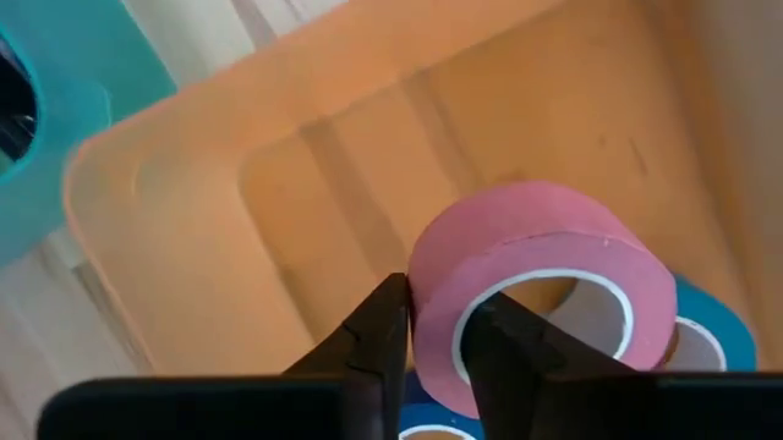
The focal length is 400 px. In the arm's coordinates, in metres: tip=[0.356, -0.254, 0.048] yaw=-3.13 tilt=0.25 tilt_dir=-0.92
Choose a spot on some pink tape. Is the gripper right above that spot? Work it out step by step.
Pink tape: pixel (537, 264)
Going straight down, the gripper lands at: (434, 288)
Offset right in the picture ≈ 0.023 m
Offset up in the picture ≈ 0.013 m
Picture right, in the arm's axes = (cos(yaw), sin(yaw)) = (cos(-3.13), sin(-3.13)) = (-1.000, -0.012)
Picture up, in the arm's axes = (-sin(yaw), cos(yaw)) = (0.012, -1.000)
Move = offset right × picture right + offset up × picture up = 0.023 × (-1.000, -0.012) + 0.013 × (0.012, -1.000) = (-0.023, -0.013) m
Goal = tip + move = (0.356, -0.254) + (-0.023, -0.013) = (0.333, -0.267) m
Length of the move = √((-0.023)² + (-0.013)²) = 0.026 m
Lined up (within 0.02 m)? 0.026 ≥ 0.02, so no
